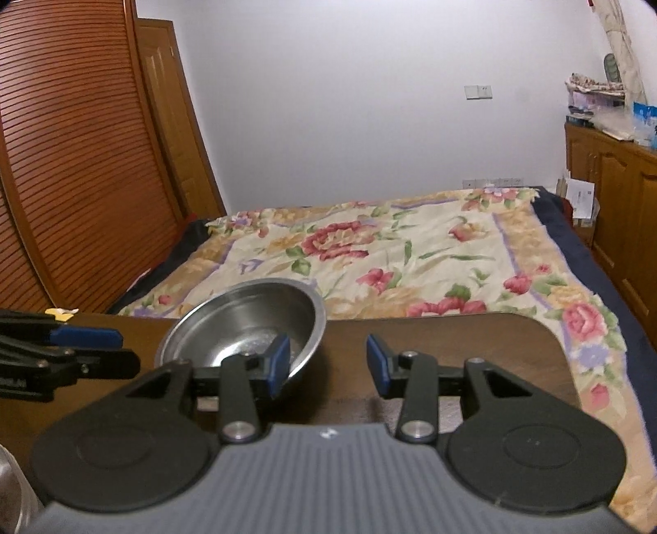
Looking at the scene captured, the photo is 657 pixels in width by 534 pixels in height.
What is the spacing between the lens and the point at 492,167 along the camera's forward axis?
1655 mm

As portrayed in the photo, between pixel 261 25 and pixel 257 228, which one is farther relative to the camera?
pixel 261 25

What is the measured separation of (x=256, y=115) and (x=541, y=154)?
1.938 m

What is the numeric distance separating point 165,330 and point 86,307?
0.832 metres

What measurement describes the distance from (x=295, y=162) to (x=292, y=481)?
6.979ft

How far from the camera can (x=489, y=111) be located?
4.850ft

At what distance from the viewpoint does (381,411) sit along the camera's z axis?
6.60 inches

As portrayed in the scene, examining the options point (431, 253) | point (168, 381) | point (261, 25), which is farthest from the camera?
point (261, 25)

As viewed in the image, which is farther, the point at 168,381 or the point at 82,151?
the point at 82,151

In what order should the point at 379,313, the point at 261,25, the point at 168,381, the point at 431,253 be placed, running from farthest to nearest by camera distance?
the point at 261,25
the point at 431,253
the point at 379,313
the point at 168,381

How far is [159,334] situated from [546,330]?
363 millimetres

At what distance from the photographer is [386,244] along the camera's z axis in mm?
941

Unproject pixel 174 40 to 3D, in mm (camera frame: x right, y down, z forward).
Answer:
(-1193, -1790, 1604)

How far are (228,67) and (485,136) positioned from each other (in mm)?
1797

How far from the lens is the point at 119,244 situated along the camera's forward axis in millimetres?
961

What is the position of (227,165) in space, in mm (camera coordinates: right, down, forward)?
(-776, -822, 2146)

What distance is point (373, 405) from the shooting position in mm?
173

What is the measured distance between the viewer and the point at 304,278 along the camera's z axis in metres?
0.871

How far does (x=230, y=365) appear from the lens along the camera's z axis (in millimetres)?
95

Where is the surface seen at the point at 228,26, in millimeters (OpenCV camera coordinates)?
(-706, -1737, 1534)

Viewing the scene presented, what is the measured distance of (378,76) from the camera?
1.558 meters

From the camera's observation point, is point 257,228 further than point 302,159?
No

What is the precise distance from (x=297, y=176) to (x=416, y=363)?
2096 mm
